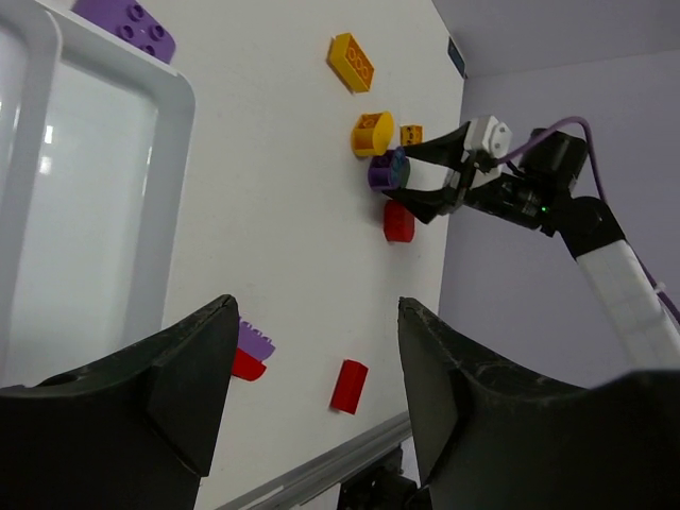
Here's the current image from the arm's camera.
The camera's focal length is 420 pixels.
Seen from the camera, the white tray @ (107, 190) lies at a depth of 27 centimeters.
To fit around the red lego @ (353, 372), the fingers should spread 3 centimeters.
Based on the photo, the length of the red lego @ (353, 372) is estimated at 6 centimeters.
From the purple lego @ (123, 18) to the white tray @ (107, 190) it is 11 centimeters.
